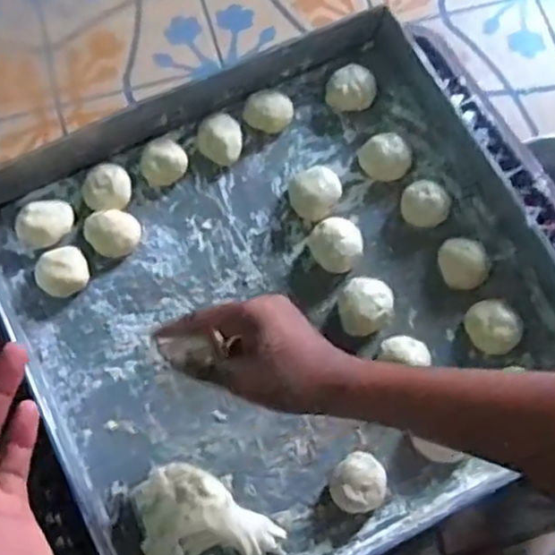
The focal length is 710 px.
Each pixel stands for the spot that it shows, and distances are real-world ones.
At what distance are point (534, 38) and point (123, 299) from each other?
797 millimetres

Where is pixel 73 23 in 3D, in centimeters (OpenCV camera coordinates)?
(-29.5, -36.7, 103.6)

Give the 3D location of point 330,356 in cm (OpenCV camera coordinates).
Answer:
(3.7, 5.6, 49.3)

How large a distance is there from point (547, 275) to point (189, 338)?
1.103 ft

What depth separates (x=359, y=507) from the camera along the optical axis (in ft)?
1.901

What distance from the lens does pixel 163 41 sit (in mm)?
1080

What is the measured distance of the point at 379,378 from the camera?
1.589 feet

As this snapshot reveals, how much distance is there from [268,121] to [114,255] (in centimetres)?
20.5

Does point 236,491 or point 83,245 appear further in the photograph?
point 83,245

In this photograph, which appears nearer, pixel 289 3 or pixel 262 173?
pixel 262 173

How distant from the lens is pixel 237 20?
1099 millimetres

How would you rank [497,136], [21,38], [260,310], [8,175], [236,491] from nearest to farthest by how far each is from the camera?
1. [260,310]
2. [236,491]
3. [8,175]
4. [497,136]
5. [21,38]

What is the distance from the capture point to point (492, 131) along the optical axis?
0.733 meters

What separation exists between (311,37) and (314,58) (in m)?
0.021

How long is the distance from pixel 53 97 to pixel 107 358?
0.534 m

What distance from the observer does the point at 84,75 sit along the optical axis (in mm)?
1034

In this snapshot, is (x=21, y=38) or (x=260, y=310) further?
(x=21, y=38)

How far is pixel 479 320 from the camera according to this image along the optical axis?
2.110 ft

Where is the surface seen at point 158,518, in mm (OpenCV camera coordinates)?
(-97, 197, 564)

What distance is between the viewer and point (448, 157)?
27.76 inches

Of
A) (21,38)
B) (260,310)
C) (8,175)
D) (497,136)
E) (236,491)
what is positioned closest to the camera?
(260,310)

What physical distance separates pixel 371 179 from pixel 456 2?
1.891 feet

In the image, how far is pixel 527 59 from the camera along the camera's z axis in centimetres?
109.1
